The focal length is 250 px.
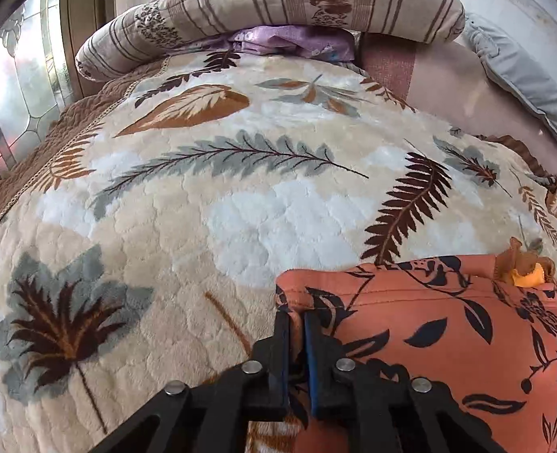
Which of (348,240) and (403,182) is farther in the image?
(403,182)

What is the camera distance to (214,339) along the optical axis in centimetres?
11.6

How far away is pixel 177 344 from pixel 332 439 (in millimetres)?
91

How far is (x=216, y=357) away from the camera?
11.0cm

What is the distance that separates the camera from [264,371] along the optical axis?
2.86 inches

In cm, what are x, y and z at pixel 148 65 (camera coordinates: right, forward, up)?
(-26.9, 37.9, 34.0)

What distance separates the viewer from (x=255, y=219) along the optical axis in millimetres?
171

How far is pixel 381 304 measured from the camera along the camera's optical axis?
0.396ft

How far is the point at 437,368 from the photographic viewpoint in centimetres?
9.3

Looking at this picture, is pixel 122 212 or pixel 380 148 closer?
pixel 122 212

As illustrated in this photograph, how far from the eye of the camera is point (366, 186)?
21.1cm

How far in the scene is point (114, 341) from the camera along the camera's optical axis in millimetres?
105

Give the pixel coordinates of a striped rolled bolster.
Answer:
(272, 14)

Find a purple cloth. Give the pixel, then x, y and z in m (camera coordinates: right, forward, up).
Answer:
(291, 42), at (0.017, 0.329, 0.309)

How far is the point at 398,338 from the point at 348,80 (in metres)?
0.415

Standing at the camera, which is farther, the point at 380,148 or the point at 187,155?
the point at 380,148

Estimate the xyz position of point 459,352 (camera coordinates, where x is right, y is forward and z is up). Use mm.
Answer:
(100, 96, -67)

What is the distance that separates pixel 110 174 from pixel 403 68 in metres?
0.510

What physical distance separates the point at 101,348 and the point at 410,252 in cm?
21.9

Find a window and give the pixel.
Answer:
(10, 98)

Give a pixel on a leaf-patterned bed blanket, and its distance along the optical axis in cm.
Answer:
(210,219), 16.7 cm

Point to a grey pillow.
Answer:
(533,83)
